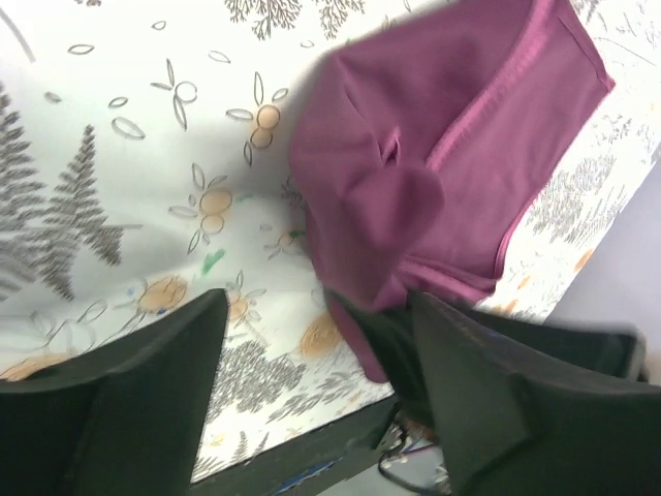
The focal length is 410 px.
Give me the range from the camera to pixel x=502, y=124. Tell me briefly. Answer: Pixel x=502, y=124 sits 23.5 cm from the camera.
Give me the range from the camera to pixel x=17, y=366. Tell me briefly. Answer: Pixel x=17, y=366 sits 14.1 cm from the camera.
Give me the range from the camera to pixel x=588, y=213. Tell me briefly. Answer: Pixel x=588, y=213 sits 44.7 cm from the camera.
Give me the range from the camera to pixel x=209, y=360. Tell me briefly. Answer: Pixel x=209, y=360 sits 13.1 cm from the camera.
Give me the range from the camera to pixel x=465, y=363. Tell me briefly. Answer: Pixel x=465, y=363 sits 9.7 cm from the camera.
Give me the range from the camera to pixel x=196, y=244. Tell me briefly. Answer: Pixel x=196, y=244 sits 15.8 cm from the camera.
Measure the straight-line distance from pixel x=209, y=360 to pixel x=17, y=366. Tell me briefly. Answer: The vector from pixel x=209, y=360 to pixel x=17, y=366 has a length of 7.2 cm.
